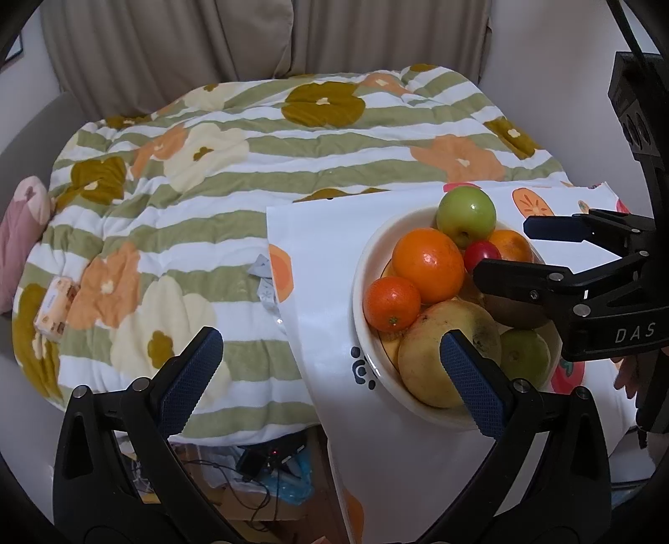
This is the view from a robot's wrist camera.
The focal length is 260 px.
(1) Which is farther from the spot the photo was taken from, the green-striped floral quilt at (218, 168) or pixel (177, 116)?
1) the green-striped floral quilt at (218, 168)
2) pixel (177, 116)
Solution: 2) pixel (177, 116)
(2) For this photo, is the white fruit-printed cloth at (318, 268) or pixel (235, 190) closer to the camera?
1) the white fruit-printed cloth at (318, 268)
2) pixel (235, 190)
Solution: 1) the white fruit-printed cloth at (318, 268)
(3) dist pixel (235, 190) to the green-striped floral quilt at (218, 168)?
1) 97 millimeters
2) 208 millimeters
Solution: 1) 97 millimeters
